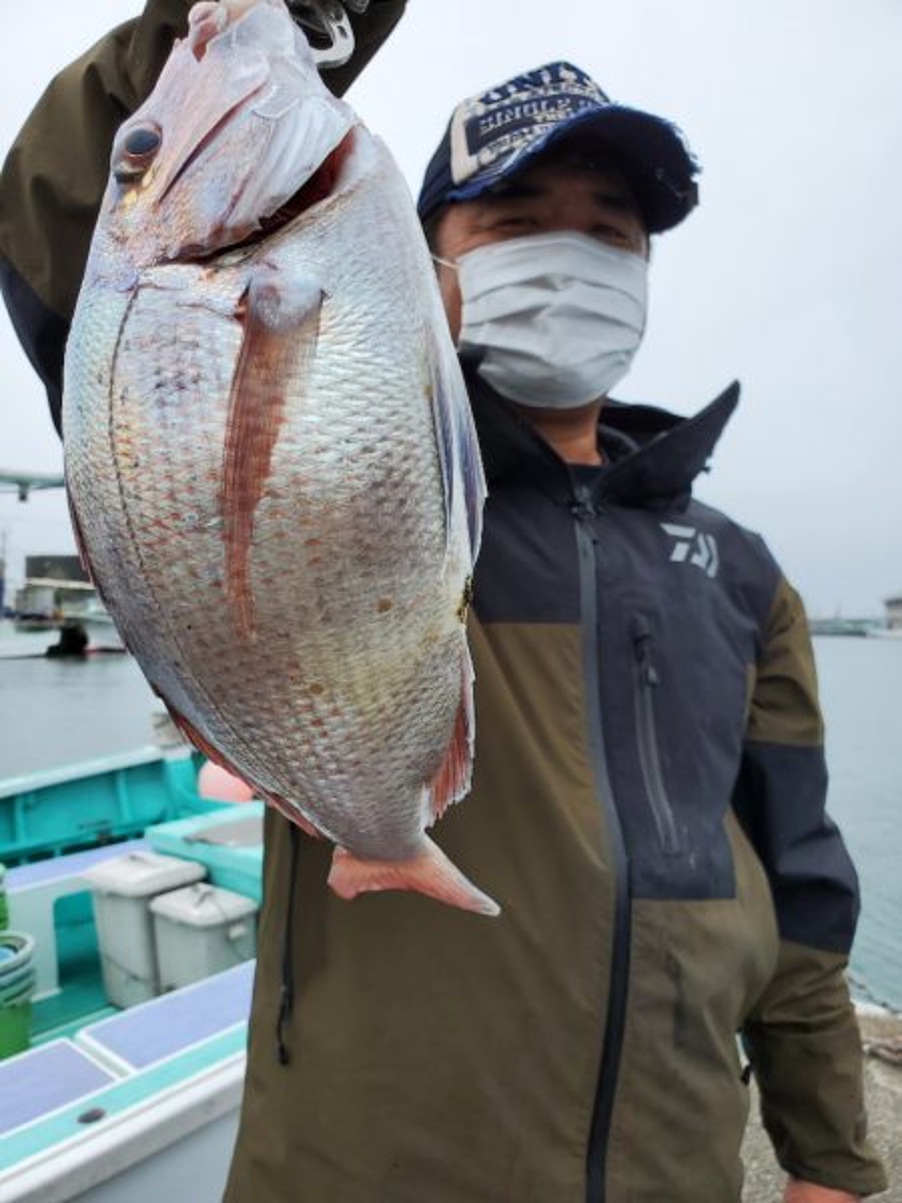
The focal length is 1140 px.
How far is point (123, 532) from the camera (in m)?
0.678
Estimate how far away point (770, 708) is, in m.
1.118
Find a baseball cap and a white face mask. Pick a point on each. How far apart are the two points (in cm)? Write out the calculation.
Baseball cap: at (550, 121), depth: about 99.2 cm
White face mask: at (552, 315), depth: about 100.3 cm
Gap in the image plane: about 16.7 cm
Depth gap = 100.3 - 99.2 = 1.1 cm
Total distance = sqrt(gap in the image plane^2 + depth gap^2) = sqrt(16.7^2 + 1.1^2) = 16.7 cm
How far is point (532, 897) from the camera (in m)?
0.899
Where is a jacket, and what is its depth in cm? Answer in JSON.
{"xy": [588, 883], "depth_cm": 90.2}
